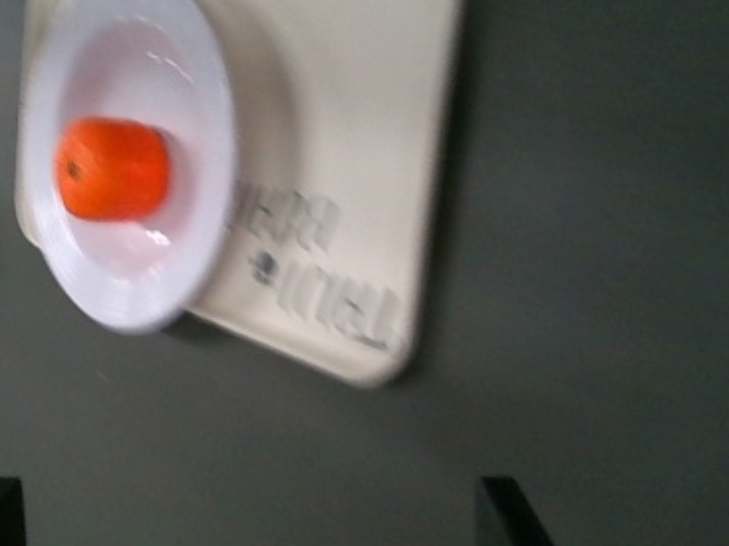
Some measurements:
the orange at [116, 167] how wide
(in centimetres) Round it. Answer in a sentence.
The physical width of the orange at [116, 167] comes out to 7 cm.
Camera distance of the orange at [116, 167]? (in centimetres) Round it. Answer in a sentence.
Seen from the camera, the orange at [116, 167] lies at a depth of 46 cm.
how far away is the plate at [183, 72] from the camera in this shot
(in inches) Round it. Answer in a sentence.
Along the camera's viewing axis, the plate at [183, 72] is 19 in out.
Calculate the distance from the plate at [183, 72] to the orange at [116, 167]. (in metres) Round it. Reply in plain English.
Straight-line distance, the plate at [183, 72] to the orange at [116, 167]: 0.07 m.
